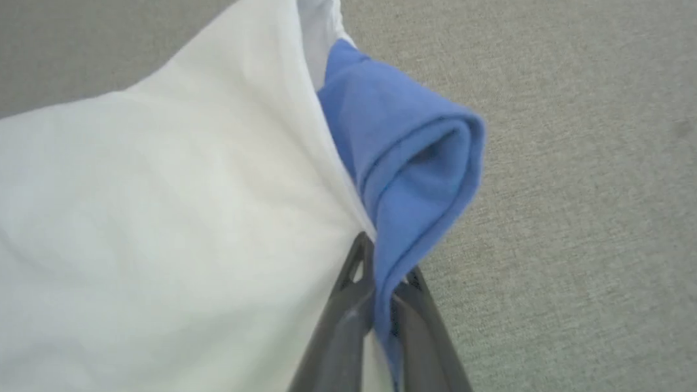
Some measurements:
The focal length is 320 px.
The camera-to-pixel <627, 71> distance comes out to 6 in.
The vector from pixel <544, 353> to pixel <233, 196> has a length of 5 in.
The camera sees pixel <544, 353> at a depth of 4 in.
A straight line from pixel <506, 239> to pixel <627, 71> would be 4 in long.
